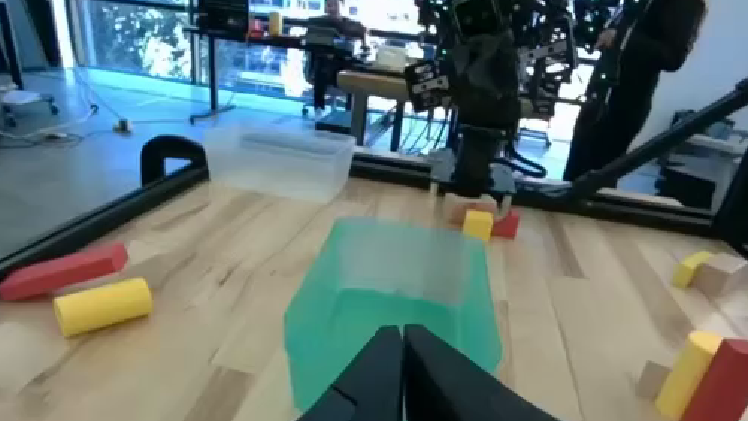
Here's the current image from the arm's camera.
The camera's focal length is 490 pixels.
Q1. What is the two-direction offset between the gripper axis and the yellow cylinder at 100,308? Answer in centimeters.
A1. 19 to the left, then 9 down

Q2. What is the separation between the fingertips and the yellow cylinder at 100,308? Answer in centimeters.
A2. 30

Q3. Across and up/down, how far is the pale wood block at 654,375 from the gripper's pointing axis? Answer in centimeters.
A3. 21 to the right, then 14 down

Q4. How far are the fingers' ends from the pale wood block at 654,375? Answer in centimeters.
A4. 32

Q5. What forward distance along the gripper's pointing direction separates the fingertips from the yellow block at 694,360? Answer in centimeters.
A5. 18

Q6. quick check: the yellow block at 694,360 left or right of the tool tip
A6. right

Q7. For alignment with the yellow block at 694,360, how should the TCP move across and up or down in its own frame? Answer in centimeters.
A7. 21 to the right, then 11 down

